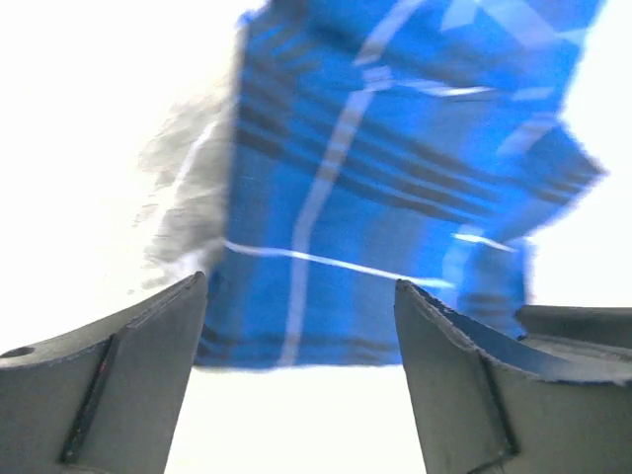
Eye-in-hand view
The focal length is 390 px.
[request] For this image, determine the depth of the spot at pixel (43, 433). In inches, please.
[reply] 2.5 in
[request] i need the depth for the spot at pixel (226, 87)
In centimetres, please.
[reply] 18.9 cm
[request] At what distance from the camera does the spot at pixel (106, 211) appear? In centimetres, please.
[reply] 18.3 cm
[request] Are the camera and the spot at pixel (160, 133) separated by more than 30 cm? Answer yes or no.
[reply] No
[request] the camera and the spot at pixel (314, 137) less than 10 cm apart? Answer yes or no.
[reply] No
